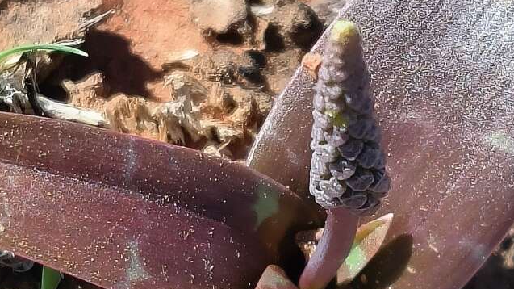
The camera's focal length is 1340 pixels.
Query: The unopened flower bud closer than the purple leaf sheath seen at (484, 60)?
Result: yes
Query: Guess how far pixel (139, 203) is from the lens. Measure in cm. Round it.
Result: Somewhere near 13 cm.
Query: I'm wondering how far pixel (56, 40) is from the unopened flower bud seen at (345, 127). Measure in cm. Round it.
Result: ~7 cm
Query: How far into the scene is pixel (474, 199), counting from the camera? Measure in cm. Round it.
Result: Maybe 14 cm.
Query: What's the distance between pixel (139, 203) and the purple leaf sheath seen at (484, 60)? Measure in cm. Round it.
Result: About 4 cm.
